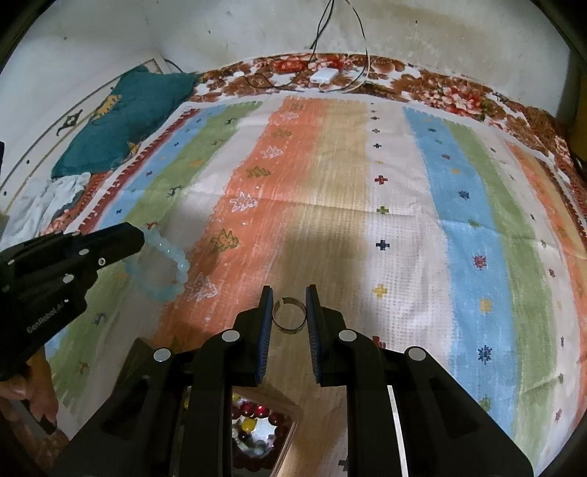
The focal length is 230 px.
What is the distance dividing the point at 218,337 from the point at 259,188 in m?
0.28

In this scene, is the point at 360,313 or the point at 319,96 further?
the point at 319,96

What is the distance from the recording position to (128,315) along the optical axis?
217 mm

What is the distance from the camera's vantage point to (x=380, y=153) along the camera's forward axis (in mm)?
358

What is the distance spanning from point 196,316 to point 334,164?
0.975 ft

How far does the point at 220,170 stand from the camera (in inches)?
14.53

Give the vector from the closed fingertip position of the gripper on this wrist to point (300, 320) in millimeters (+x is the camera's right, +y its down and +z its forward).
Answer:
(7, 41, 80)

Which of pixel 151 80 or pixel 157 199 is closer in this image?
pixel 157 199

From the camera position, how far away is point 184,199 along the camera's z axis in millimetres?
334

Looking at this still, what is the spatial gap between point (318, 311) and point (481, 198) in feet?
1.19

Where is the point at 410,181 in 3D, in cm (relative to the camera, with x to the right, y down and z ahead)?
(18.3, -9.2, 30.7)

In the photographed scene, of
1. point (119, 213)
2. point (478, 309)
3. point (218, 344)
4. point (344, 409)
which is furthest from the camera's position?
point (119, 213)

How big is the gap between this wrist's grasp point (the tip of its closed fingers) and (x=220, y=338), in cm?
6.1

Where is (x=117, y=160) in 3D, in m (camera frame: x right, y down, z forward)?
(-0.484, -0.220, 0.454)

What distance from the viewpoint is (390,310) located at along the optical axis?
20.2 cm

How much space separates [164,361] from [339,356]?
62 millimetres

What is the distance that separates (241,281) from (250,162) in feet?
0.74

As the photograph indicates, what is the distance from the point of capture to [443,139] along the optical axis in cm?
37.8

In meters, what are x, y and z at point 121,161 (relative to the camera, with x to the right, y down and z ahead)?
(-0.469, -0.216, 0.461)

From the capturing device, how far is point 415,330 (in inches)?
7.26

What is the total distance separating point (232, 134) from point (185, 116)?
302 mm

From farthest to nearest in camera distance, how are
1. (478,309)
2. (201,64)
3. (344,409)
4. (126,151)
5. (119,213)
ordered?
(201,64) → (126,151) → (119,213) → (478,309) → (344,409)

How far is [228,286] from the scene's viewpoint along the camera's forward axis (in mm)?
238

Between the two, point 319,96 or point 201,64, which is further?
point 201,64

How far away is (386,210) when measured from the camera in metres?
0.28

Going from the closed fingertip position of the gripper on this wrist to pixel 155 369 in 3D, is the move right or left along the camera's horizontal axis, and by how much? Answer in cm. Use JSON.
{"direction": "left", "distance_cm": 4.6}

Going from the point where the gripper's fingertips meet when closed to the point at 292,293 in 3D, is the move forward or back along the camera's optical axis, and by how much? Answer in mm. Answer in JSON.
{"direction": "forward", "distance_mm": 98}
